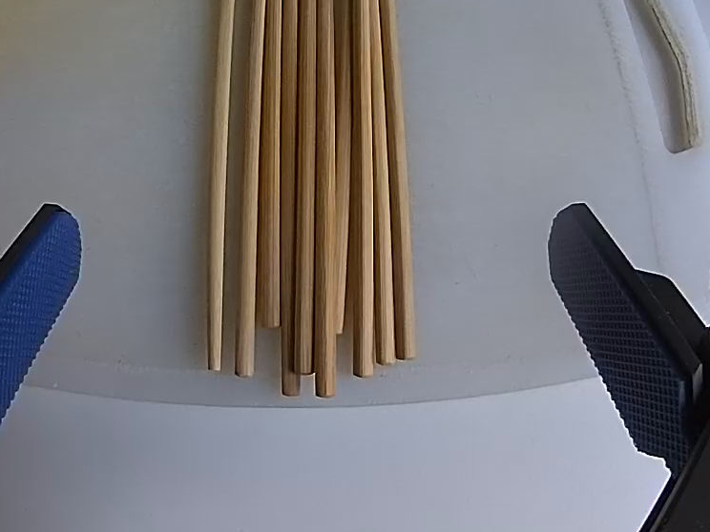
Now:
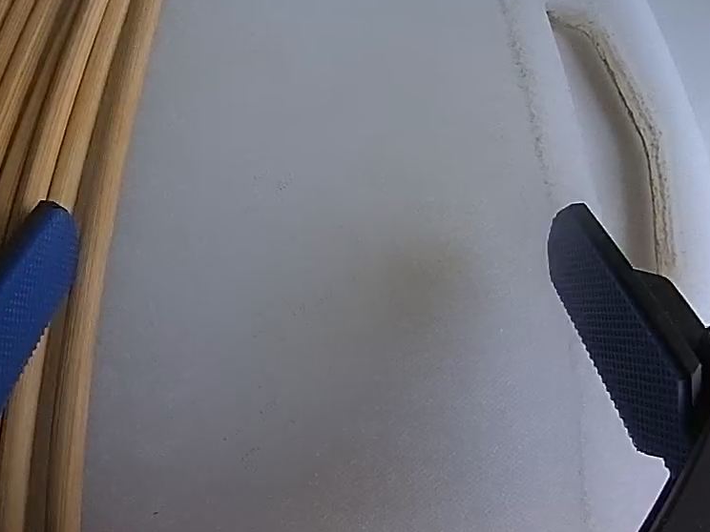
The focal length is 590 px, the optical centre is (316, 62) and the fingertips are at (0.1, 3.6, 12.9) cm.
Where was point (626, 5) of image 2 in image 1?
out of view
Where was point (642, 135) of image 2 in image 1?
[677, 59]
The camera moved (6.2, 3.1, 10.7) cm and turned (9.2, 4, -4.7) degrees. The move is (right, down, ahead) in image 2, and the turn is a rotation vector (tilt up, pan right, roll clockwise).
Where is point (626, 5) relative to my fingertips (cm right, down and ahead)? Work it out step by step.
Same point in image 1: out of view, so can't triangulate
Depth ≈ 18.5 cm
Right of the camera ≈ 10.8 cm
Down from the camera ≈ -2.0 cm
From the fingertips = (right, down, depth) − fingertips = (10.8, -2.0, 18.5) − (0.1, 3.6, 12.9) = (10.7, -5.6, 5.6) cm
Between the fingers? no
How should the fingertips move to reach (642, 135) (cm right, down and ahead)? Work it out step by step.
Same point in image 1: (677, 59)
Lens distortion: too large to triangulate
Depth ≈ 15.3 cm
Right of the camera ≈ 9.6 cm
Down from the camera ≈ 2.1 cm
From the fingertips = (right, down, depth) − fingertips = (9.6, 2.1, 15.3) − (0.1, 3.6, 12.9) = (9.5, -1.5, 2.4) cm
Between the fingers? no
